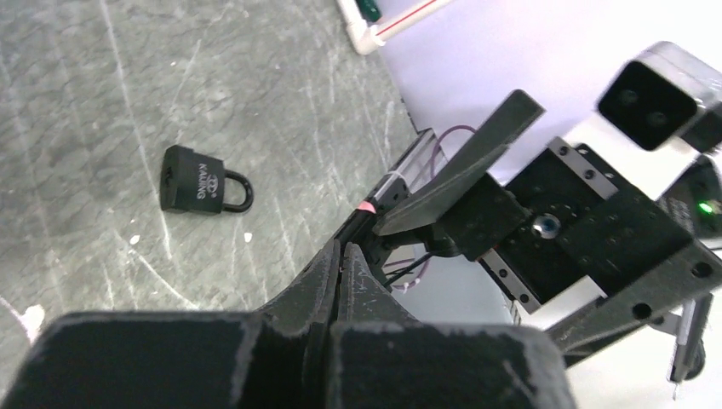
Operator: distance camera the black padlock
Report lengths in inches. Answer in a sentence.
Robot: The camera sees the black padlock at a depth of 12.5 in.
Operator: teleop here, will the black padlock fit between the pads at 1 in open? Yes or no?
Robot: no
